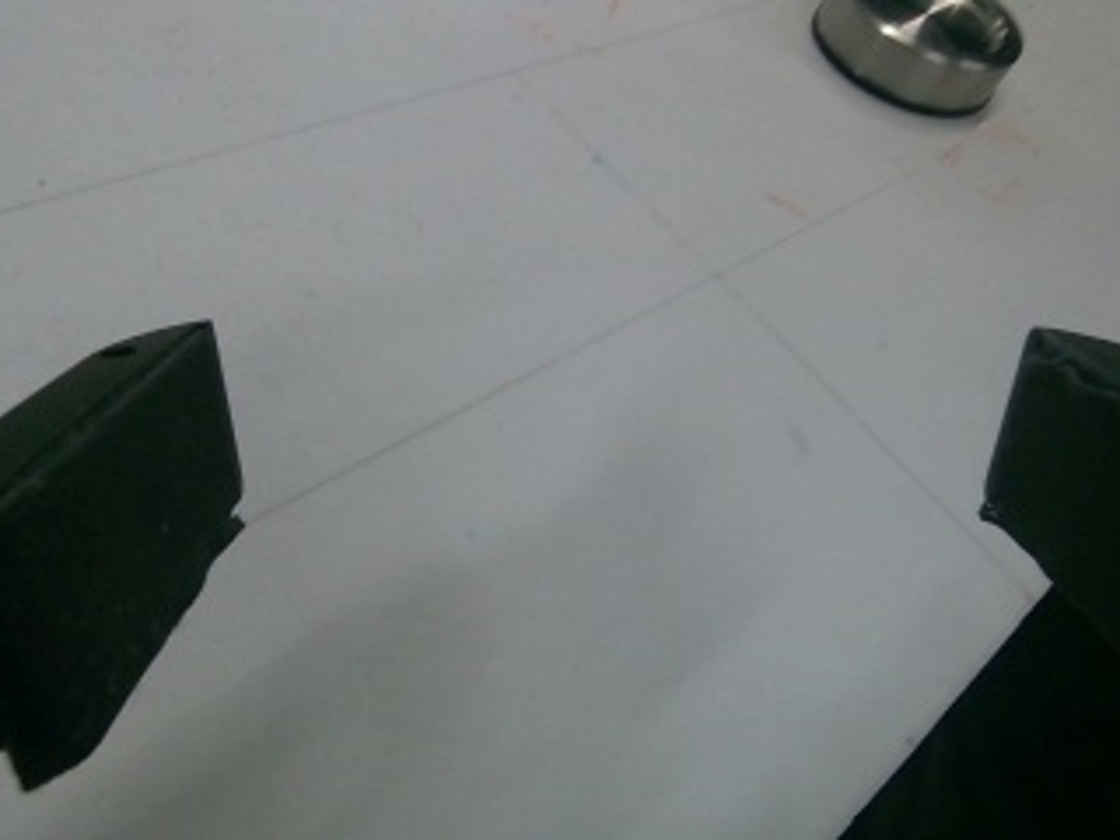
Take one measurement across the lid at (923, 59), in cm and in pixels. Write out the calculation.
Real span ~ 6.5 cm
Opposite edges: (827, 59), (1016, 59)
Span in pixels = 1016 - 827 = 189 px
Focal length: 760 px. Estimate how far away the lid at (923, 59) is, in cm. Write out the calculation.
Depth = focal length * real span / span in pixels = 760 * 6.5 / 189 = 26.1 cm
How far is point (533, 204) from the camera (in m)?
0.202
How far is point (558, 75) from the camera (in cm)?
23.4
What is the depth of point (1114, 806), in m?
0.147
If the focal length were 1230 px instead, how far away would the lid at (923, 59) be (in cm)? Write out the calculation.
Depth = focal length * real span / span in pixels = 1230 * 6.5 / 189 = 42.3 cm
